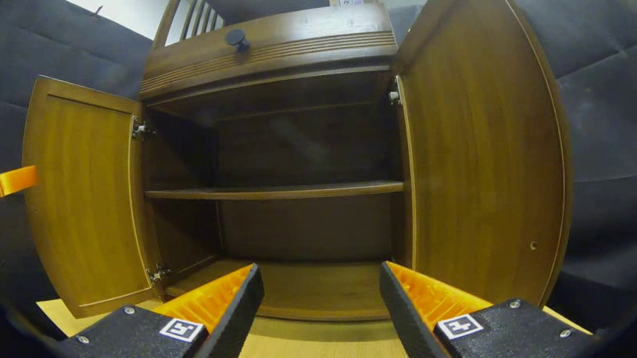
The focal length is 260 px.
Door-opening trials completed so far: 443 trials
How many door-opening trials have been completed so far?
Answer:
443 trials
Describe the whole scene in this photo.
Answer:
A wooden cabinet stands with both of its doors swung open, showing an interior with nothing stored in it. Dark sheets hang on either side, and a pale yellowish surface lies in front. Two orange and black gripper fingers with black-and-white square markers reach in from the bottom edge.
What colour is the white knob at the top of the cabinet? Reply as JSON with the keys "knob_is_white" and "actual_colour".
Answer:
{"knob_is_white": false, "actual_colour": "black"}
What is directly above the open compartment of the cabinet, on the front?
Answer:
A panel with a dark round knob
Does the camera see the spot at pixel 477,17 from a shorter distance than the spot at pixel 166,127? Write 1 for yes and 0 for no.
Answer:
1
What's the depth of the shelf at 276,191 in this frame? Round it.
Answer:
41 cm
